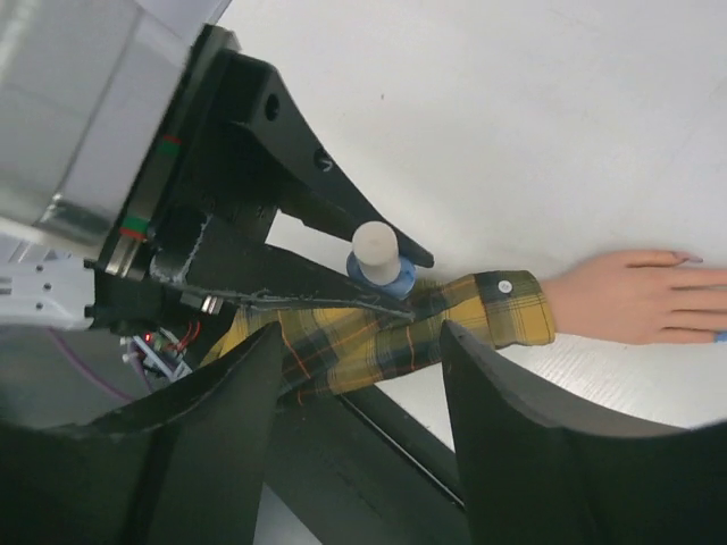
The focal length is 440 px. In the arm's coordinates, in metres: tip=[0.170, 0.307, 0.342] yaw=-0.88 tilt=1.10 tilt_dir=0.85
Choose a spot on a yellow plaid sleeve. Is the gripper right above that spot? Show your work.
Yellow plaid sleeve: at (386, 329)
Spot straight below the gripper: (458, 352)
Gap right in the picture ≈ -0.067 m
Gap up in the picture ≈ 0.021 m
Picture right, in the arm's axes = (cos(yaw), sin(yaw)) = (cos(-0.88), sin(-0.88)) = (0.637, -0.771)
Picture up, in the arm's axes = (-sin(yaw), cos(yaw)) = (0.771, 0.637)
Move = gap right * picture right + gap up * picture up = -0.067 * (0.637, -0.771) + 0.021 * (0.771, 0.637) = (-0.026, 0.065) m
Goal = tip + move = (0.170, 0.307) + (-0.026, 0.065) = (0.144, 0.372) m
Length of the move = sqrt((-0.026)^2 + 0.065^2) = 0.070 m
Lined up (within 0.02 m)? 0.070 >= 0.02, so no
